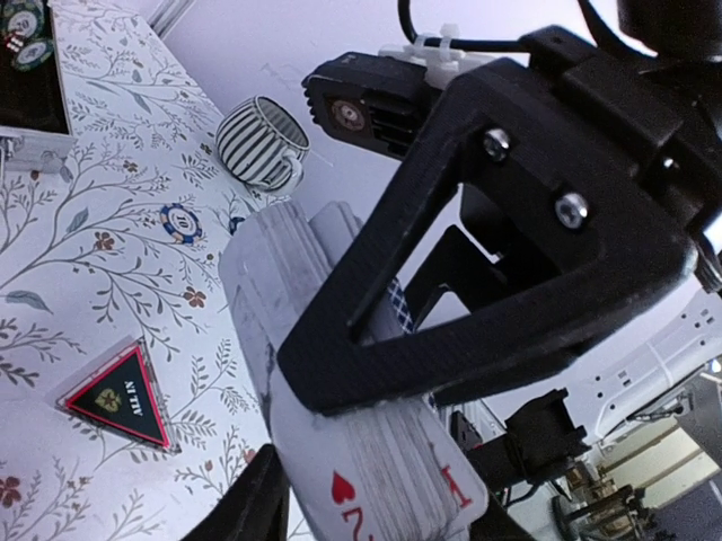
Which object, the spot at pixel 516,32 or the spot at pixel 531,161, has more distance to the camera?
the spot at pixel 516,32
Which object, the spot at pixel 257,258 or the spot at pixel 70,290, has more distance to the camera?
the spot at pixel 70,290
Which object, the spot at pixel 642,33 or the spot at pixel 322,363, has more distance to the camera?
the spot at pixel 642,33
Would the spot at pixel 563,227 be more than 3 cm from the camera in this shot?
yes
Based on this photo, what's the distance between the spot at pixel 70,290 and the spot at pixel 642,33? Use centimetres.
28.6 cm
